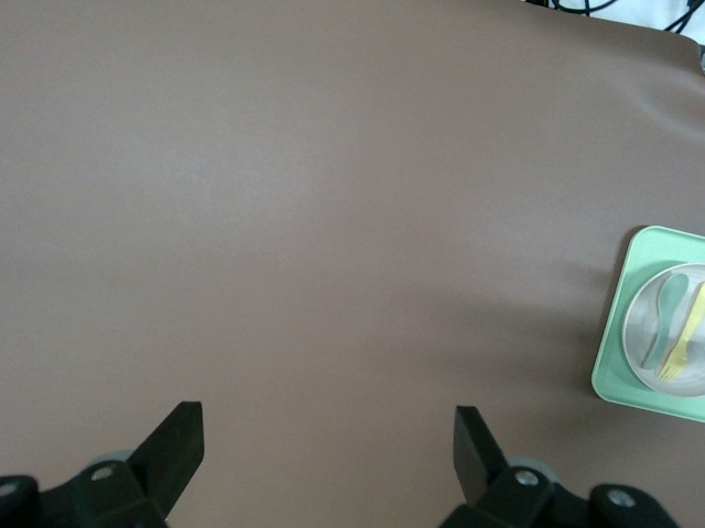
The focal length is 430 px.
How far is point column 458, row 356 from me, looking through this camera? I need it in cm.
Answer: The depth is 62.8 centimeters.
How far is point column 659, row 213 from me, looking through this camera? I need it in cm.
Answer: The depth is 61.8 centimeters.
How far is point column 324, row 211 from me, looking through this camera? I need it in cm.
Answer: The depth is 60.8 centimeters.
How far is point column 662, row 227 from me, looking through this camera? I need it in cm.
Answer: The depth is 61.2 centimeters.
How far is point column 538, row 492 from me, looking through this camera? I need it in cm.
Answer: The depth is 9.9 centimeters.
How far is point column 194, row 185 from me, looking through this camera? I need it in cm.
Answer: The depth is 60.1 centimeters.
